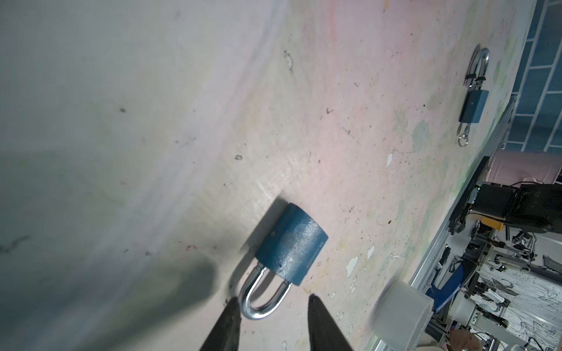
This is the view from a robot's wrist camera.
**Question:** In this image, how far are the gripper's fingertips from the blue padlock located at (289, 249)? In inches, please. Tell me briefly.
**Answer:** The blue padlock located at (289, 249) lies roughly 1.0 inches from the fingertips.

